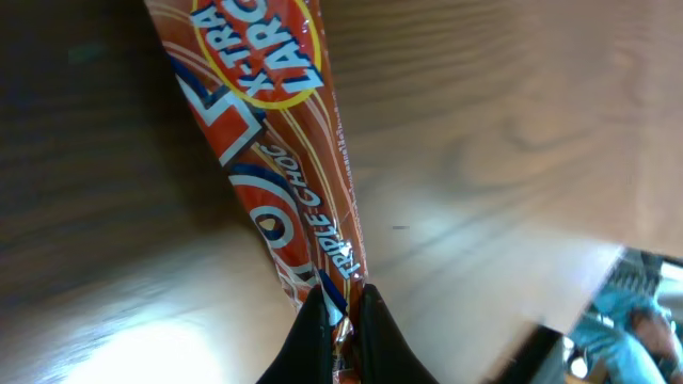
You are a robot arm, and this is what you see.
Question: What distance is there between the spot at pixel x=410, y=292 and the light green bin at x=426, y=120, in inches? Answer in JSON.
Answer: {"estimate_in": null}

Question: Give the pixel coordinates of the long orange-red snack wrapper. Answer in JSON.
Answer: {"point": [267, 139]}

